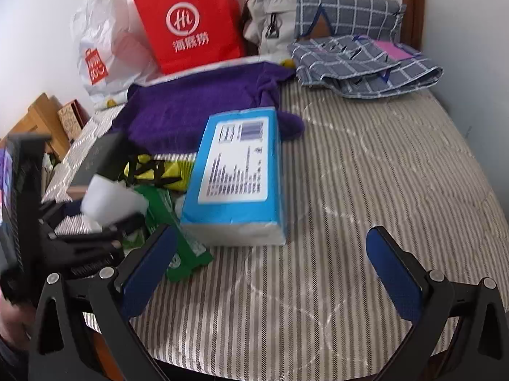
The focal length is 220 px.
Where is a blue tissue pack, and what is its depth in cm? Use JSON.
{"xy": [234, 203], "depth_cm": 18.6}
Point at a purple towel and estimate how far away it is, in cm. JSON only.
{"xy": [163, 118], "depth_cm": 40.2}
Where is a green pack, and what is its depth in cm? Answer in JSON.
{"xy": [191, 255], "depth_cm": 20.9}
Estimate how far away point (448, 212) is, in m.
0.201
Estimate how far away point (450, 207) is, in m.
0.204
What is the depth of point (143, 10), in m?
0.379
